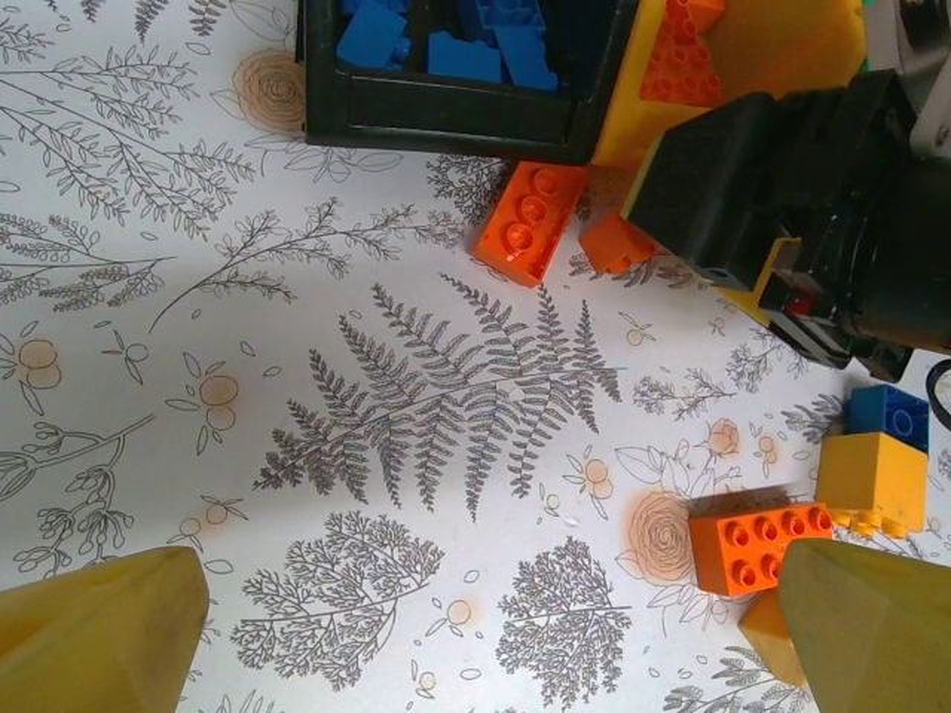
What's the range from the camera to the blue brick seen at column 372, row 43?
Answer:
By my estimate, the blue brick seen at column 372, row 43 is 8.8 inches from the camera.
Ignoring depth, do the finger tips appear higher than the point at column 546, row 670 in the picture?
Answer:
Yes.
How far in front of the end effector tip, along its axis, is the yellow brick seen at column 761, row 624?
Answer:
In the pointing direction, the distance still to close between the jaws and the yellow brick seen at column 761, row 624 is 4.2 inches.
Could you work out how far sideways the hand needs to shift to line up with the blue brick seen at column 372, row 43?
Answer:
The left/right displacement of the blue brick seen at column 372, row 43 relative to the tool tip is 1.7 inches to the left.
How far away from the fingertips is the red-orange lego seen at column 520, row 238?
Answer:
The red-orange lego seen at column 520, row 238 lies roughly 7.2 inches from the fingertips.
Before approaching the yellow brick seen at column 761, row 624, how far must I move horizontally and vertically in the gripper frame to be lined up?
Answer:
The alignment correction needed for the yellow brick seen at column 761, row 624 in the gripper frame is 4.8 inches to the right and 5.7 inches down.
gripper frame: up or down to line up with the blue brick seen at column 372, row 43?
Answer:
For pointing at the blue brick seen at column 372, row 43, the required vertical shift in the gripper's own frame is up.
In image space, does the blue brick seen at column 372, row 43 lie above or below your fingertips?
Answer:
In the image, the blue brick seen at column 372, row 43 is above the fingertips.
